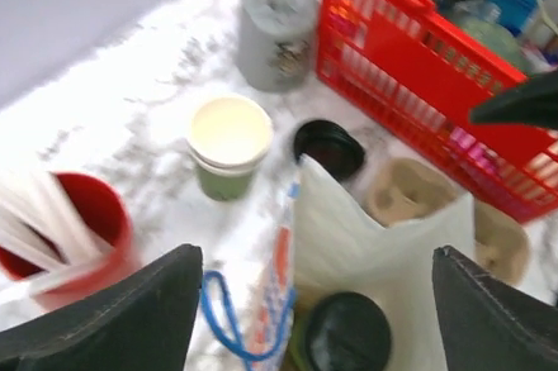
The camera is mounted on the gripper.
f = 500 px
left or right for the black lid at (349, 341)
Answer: right
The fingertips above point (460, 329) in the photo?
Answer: yes
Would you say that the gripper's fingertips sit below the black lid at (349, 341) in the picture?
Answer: no
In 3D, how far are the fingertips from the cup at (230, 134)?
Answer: 401 mm
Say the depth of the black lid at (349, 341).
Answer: 439 mm
